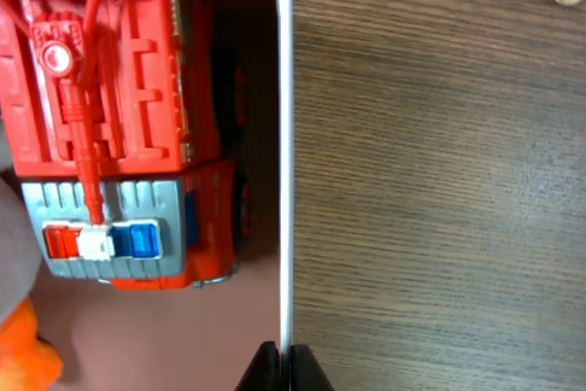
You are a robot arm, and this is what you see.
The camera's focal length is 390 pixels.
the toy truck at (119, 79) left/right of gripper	Left
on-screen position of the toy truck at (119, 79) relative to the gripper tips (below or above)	Above
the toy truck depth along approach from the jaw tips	2.5 centimeters
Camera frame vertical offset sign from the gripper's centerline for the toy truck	Up
